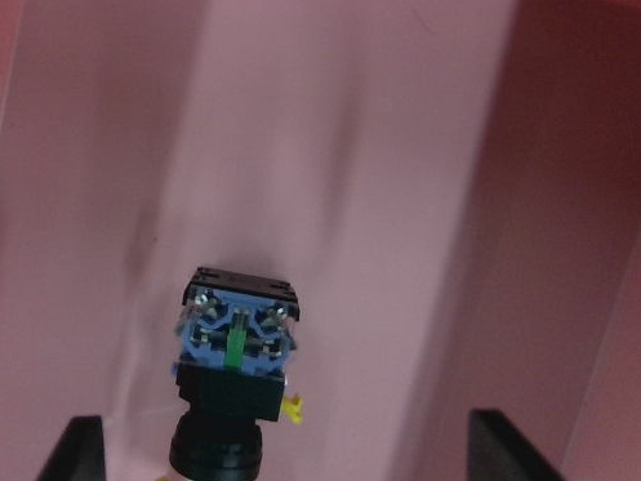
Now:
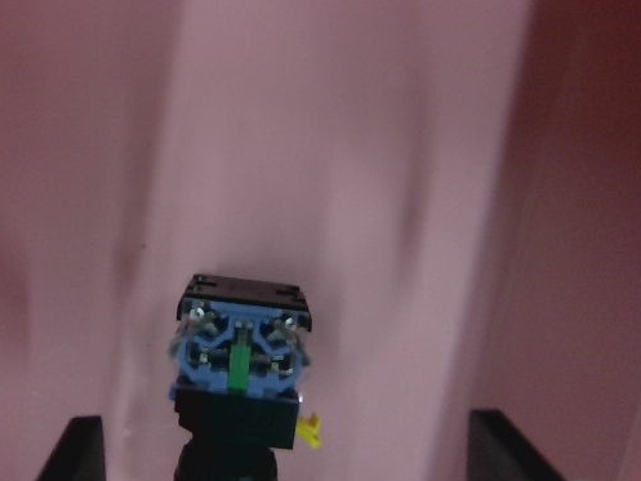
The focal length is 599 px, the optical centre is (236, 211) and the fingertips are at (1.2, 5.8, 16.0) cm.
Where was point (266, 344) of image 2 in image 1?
[259, 329]
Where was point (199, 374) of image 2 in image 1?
[200, 352]
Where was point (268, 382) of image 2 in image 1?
[260, 362]
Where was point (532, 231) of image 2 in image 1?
[497, 246]
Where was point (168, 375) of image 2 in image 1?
[171, 353]
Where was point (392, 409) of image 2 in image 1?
[366, 394]
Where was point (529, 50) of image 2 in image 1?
[501, 89]
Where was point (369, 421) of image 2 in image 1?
[345, 403]
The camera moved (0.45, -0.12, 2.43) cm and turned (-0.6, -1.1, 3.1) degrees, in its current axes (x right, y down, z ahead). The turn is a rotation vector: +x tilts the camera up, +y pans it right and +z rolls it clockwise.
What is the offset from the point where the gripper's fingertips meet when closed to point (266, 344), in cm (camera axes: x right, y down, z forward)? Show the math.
Same point in image 1: (259, 329)
Lens distortion: small
Corrected for the turn = (259, 329) rotated by (0.6, 1.1, -3.1) degrees = (277, 321)
Parallax in y = 321 - 344 = -23 px
Pixels from centre = 321 - 211 = 110 px
Depth = (focal length × move down - pixels from centre × move ahead) / parallax = (599 × (-0.12) - 110 × 2.43) / (-23) = (-71.88 - 267.3) / (-23) = -339.18 / (-23) = 14.7 cm
Right of the camera = (x - centre x) × depth / focal length = (266 - 236) × 14.7 / 599 = 0.7 cm
Down from the camera = (y - centre y) × depth / focal length = (344 - 211) × 14.7 / 599 = 3.3 cm
Offset = (right, down, depth) - fingertips = (0.7, 3.3, 14.7) - (1.2, 5.8, 16.0) = (-0.5, -2.5, -1.3) cm
If I closed now, would that point be between the fingertips? no
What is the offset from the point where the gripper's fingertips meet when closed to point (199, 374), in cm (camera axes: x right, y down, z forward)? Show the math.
Same point in image 1: (200, 352)
Lens distortion: small
Corrected for the turn = (200, 352) rotated by (0.6, 1.1, -3.1) degrees = (219, 347)
Parallax in y = 347 - 374 = -27 px
Pixels from centre = 347 - 211 = 136 px
Depth = (focal length × move down - pixels from centre × move ahead) / parallax = (599 × (-0.12) - 136 × 2.43) / (-27) = (-71.88 - 330.48) / (-27) = -402.36 / (-27) = 14.9 cm
Right of the camera = (x - centre x) × depth / focal length = (199 - 236) × 14.9 / 599 = -0.9 cm
Down from the camera = (y - centre y) × depth / focal length = (374 - 211) × 14.9 / 599 = 4.1 cm
Offset = (right, down, depth) - fingertips = (-0.9, 4.1, 14.9) - (1.2, 5.8, 16.0) = (-2.1, -1.7, -1.1) cm
If I closed now, would that point be between the fingertips? no
